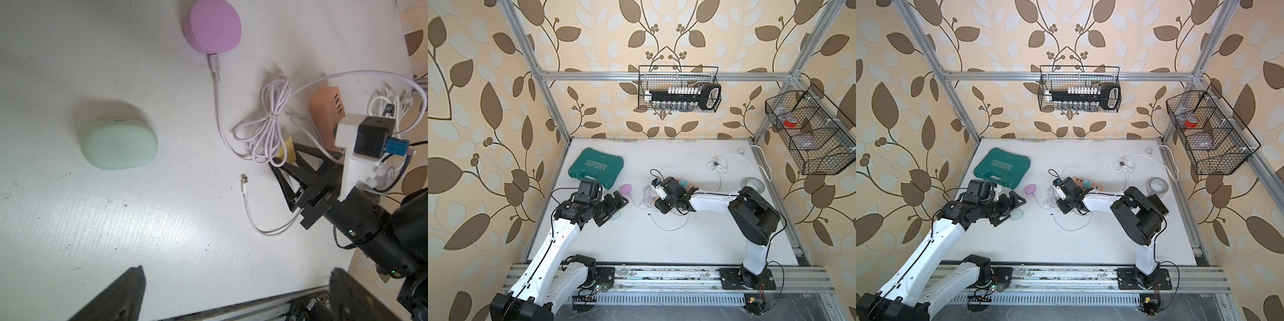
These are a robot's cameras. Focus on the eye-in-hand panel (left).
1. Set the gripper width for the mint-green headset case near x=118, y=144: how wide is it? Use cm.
Approx. 3.9 centimetres.
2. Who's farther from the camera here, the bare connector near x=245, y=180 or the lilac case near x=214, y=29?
The bare connector.
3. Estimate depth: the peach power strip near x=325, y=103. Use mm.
Approx. 317 millimetres.
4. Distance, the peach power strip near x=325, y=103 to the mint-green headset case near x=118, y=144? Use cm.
Approx. 30.5 centimetres.
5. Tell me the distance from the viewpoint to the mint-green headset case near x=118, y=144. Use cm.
Approx. 15.8 centimetres.
